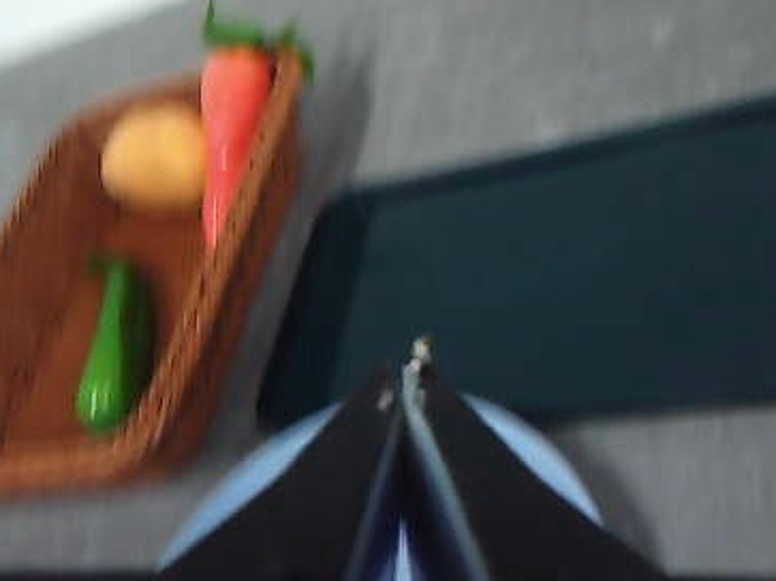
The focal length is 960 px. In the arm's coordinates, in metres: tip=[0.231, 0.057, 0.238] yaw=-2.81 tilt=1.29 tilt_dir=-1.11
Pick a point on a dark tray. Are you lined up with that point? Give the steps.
Dark tray: at (580, 261)
Spot straight below the gripper: below the image
Error right in the image: about -0.004 m
Error up in the image: about 0.235 m
Image right, in the arm's axes = (cos(yaw), sin(yaw)) = (cos(-2.81), sin(-2.81)) = (-0.946, -0.326)
Image up, in the arm's axes = (-sin(yaw), cos(yaw)) = (0.326, -0.946)
Move = error right * image right + error up * image up = -0.004 * (-0.946, -0.326) + 0.235 * (0.326, -0.946) = (0.080, -0.221) m
New position = tip + move = (0.231, 0.057) + (0.080, -0.221) = (0.311, -0.164) m
Length of the move = sqrt(0.080^2 + (-0.221)^2) = 0.235 m
Lined up (within 0.02 m)? 0.235 >= 0.02, so no
